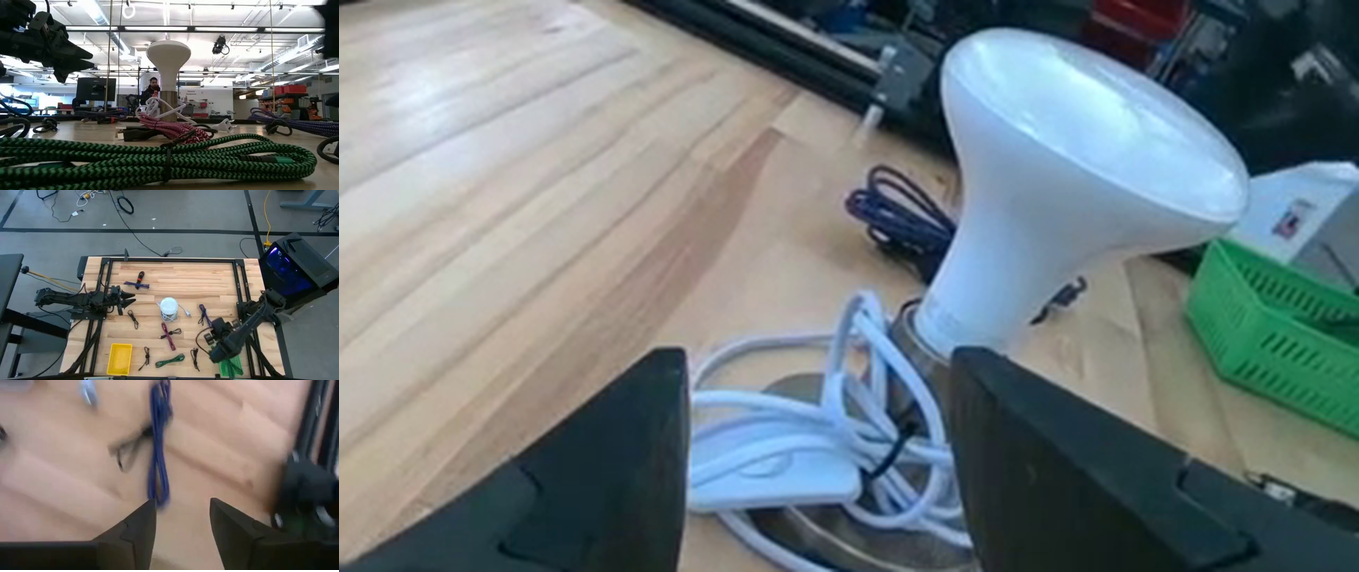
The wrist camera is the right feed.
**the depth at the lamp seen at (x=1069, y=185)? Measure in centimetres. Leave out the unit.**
24.3

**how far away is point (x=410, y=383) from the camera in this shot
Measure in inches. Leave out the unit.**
11.6

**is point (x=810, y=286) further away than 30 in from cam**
No.

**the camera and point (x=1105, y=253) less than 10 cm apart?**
No.

